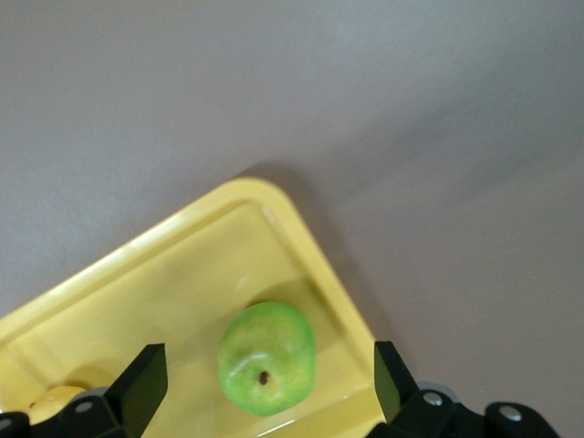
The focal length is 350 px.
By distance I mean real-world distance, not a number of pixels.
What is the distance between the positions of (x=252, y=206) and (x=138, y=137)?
0.103 meters

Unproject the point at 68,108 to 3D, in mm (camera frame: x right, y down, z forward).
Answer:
(-171, -85, 266)

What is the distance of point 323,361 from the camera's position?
1.084 ft

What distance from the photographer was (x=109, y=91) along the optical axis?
26.2 centimetres

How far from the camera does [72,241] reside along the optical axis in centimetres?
30.0

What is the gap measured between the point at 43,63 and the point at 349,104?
227 mm

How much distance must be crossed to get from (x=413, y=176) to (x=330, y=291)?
0.369 ft

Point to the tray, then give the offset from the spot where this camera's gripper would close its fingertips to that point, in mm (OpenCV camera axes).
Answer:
[137, 274], offset (-124, -13, 139)

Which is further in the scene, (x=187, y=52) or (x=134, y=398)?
(x=187, y=52)

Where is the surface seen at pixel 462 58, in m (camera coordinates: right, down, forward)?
(0.121, -0.117, 0.253)

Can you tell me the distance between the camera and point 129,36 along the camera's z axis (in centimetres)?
25.0

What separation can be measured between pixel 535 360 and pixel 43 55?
492mm

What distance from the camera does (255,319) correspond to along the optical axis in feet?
0.880

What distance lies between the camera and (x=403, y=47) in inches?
9.87

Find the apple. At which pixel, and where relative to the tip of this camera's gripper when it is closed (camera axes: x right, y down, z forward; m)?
[266,358], offset (-0.009, 0.039, 0.089)

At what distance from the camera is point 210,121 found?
26.8cm

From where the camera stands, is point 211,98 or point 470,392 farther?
point 470,392

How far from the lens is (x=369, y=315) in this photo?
320 mm

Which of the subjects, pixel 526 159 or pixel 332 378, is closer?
pixel 526 159
